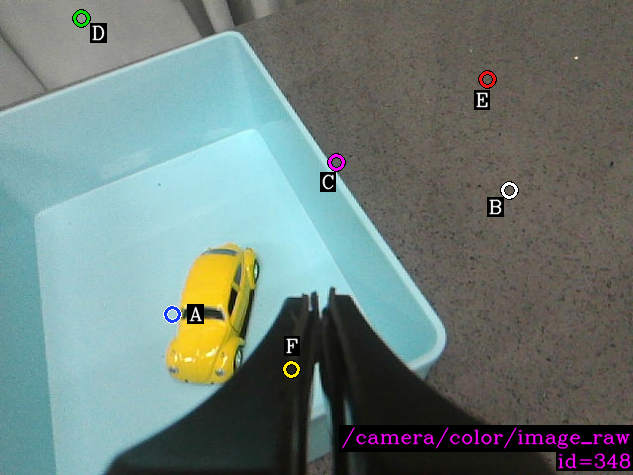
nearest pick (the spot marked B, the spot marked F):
the spot marked F
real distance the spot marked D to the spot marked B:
469 mm
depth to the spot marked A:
362 mm
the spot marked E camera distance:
478 mm
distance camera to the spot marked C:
437 mm
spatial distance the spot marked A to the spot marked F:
301 mm
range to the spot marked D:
524 mm
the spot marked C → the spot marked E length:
176 mm
